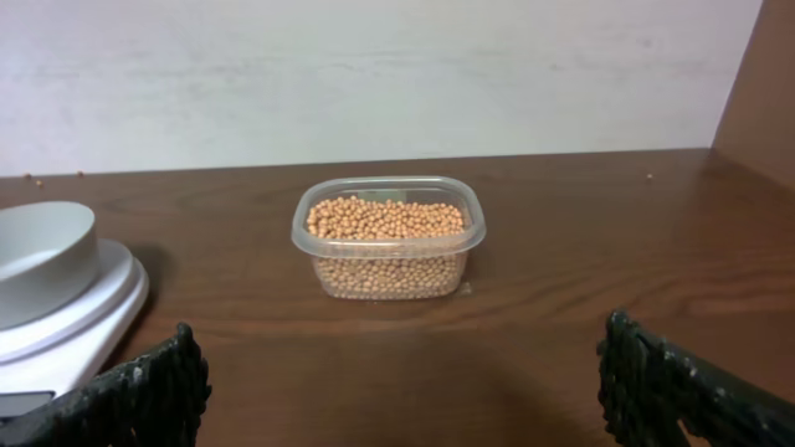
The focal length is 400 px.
[request] The scale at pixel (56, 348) is to the right of the end effector, true?
A) Yes B) No
[reply] B)
[request] How far forward until the jaws are level with the bowl at pixel (47, 235)?
A) 232 mm B) 396 mm
[reply] A)
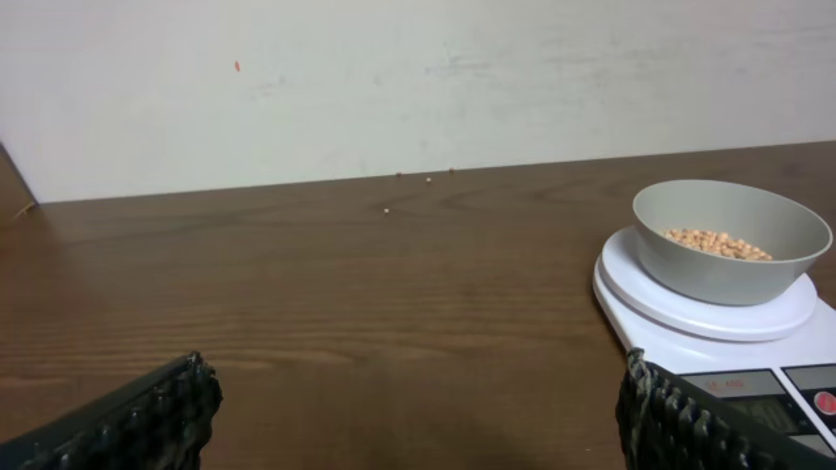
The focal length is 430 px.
[request] The bowl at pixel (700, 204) is to the right of the end effector, true?
A) Yes B) No
[reply] A)
[request] How far forward until the jaws are level with the scale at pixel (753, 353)?
A) 39 mm B) 74 mm C) 139 mm
[reply] C)
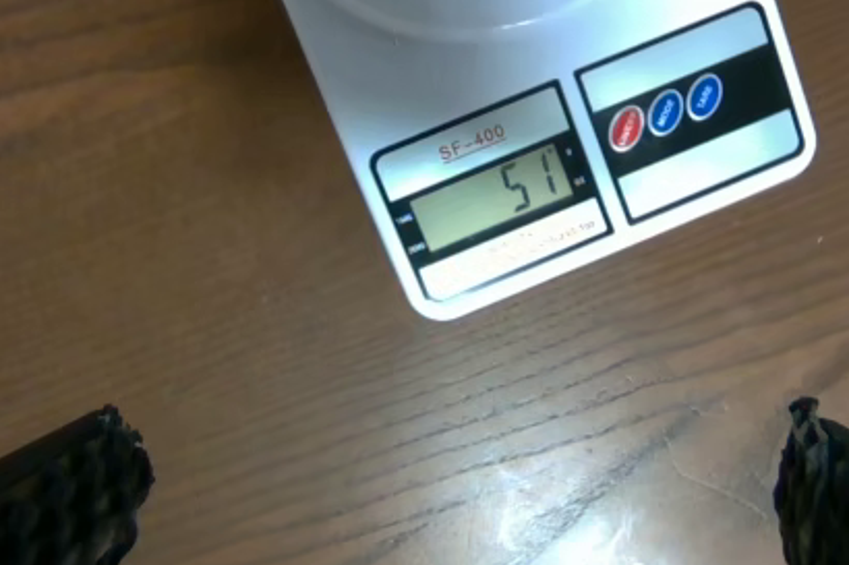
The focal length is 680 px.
[request] The scale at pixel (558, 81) is to the right of the end effector, true?
A) Yes B) No
[reply] A)
[request] How far forward until the jaws are level with the scale?
A) 78 mm B) 22 mm C) 41 mm D) 149 mm
[reply] D)
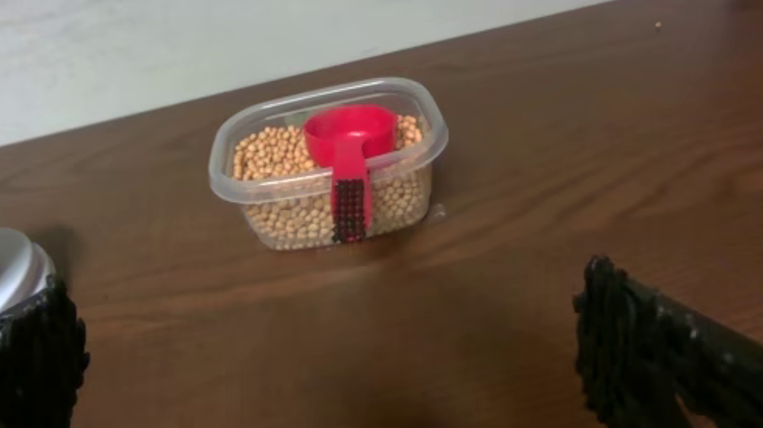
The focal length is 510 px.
[request] The red scoop is to the right of the end effector, true?
A) Yes B) No
[reply] A)
[request] How far forward until the jaws are level with the red scoop?
A) 517 mm B) 249 mm C) 58 mm D) 120 mm
[reply] B)
